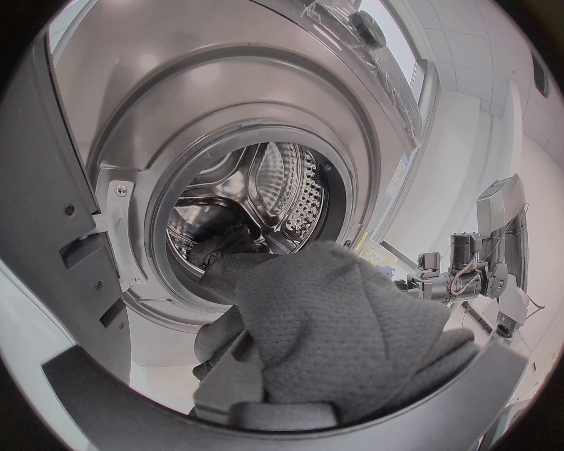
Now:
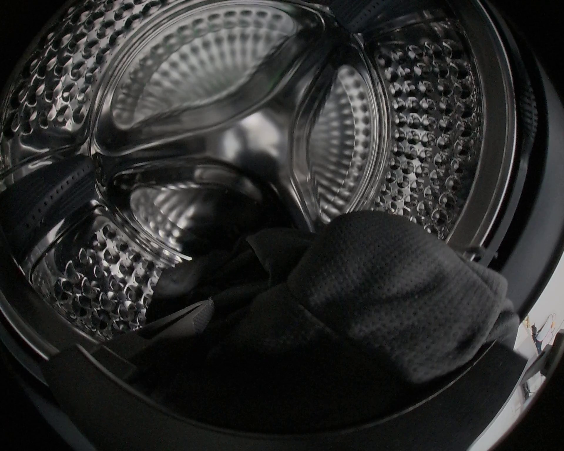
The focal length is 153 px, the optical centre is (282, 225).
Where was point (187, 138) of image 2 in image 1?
[203, 187]
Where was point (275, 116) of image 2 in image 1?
[240, 175]
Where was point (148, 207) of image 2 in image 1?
[179, 218]
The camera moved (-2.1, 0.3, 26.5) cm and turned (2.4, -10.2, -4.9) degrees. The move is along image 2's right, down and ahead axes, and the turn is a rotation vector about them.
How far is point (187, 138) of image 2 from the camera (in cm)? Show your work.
In image 1: (203, 187)
Lens distortion: too large to triangulate
Estimated depth ≈ 15.0 cm
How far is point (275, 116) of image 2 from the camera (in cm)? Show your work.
In image 1: (240, 175)
Lens distortion: too large to triangulate
Estimated depth ≈ 16.2 cm
